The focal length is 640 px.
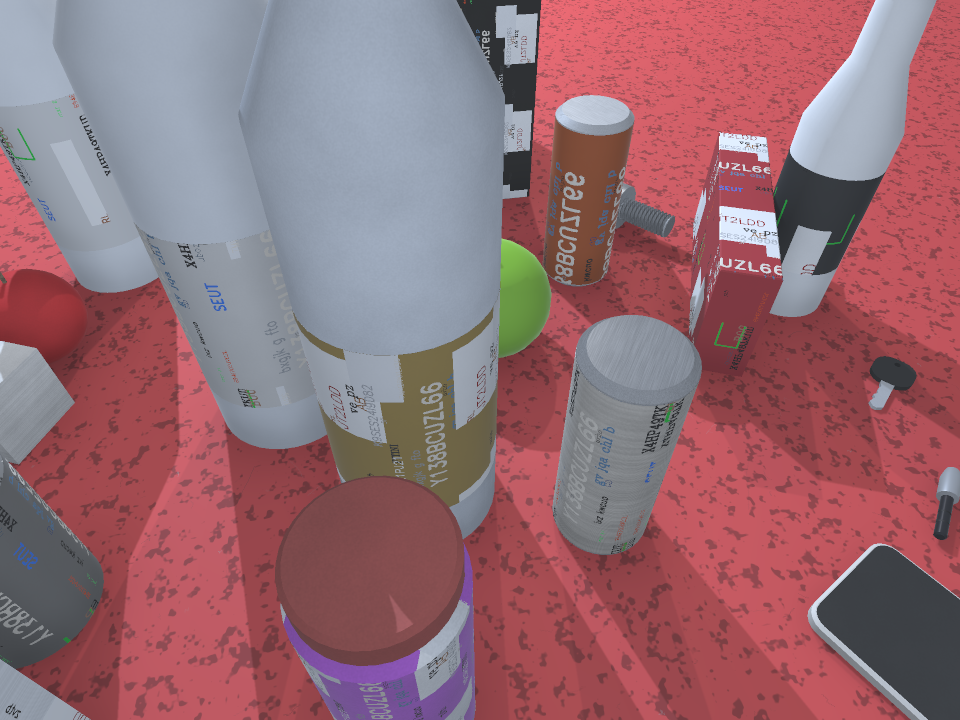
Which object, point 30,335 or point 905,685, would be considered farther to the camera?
point 30,335

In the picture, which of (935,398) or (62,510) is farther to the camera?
(935,398)

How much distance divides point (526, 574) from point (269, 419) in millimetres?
173

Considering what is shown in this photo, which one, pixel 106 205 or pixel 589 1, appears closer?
pixel 106 205

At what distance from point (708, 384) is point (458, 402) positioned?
0.233m

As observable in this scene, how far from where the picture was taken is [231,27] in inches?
9.54

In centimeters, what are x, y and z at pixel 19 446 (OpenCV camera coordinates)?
(-28.1, 5.3, 39.0)

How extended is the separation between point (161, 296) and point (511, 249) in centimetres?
28.4

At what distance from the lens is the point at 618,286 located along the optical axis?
510 millimetres

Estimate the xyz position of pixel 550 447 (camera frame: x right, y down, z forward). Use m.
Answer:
(0.044, 0.055, 0.401)

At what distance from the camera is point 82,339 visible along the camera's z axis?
0.450m

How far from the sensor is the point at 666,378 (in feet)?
0.852

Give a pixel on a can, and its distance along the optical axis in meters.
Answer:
(621, 429), 0.269 meters

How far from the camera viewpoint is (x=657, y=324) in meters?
0.282

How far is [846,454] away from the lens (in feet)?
1.301

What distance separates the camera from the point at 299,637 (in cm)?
18.8

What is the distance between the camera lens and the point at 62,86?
1.325 ft

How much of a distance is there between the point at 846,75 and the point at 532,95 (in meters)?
0.236
